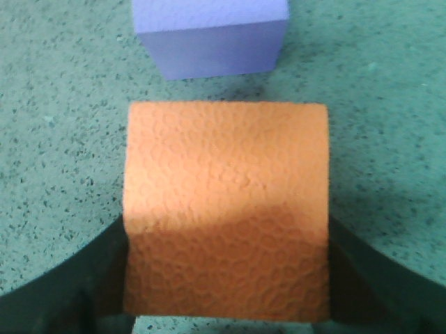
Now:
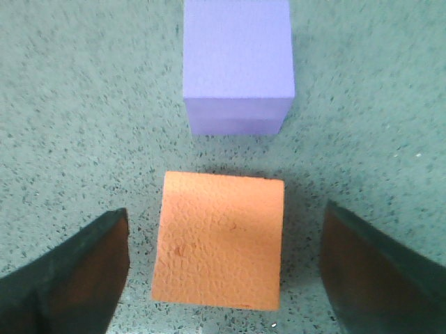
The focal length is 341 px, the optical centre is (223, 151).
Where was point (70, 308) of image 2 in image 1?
on the gripper
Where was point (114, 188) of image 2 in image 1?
[78, 152]
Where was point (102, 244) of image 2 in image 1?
on the gripper
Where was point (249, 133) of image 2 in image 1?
[236, 72]
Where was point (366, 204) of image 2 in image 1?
[388, 149]
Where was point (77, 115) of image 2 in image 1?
[22, 66]
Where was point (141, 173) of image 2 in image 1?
[108, 133]
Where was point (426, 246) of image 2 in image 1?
out of view
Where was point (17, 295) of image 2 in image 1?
on the gripper
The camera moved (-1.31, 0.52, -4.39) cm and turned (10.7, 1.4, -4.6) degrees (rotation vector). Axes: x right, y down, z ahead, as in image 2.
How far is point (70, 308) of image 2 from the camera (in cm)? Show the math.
Same point in image 1: it moves with the camera, so can't triangulate
Depth by eye ~ 7.6 cm
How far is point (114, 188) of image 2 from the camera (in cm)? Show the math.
Same point in image 1: (78, 152)
Lens distortion: small
With the camera's turn undone = (78, 152) rotated by (-10.7, -1.4, 4.6) degrees = (64, 204)
Parallax in x = 64 - 114 = -50 px
Pixels from centre = 64 - 223 = -159 px
Depth = (focal length * move right - pixels from centre * move ahead) / parallax = (341 * (-1.31) - (-159) * (-4.39)) / (-50) = (-446.71 - 698.01) / (-50) = -1144.72 / (-50) = 22.9 cm
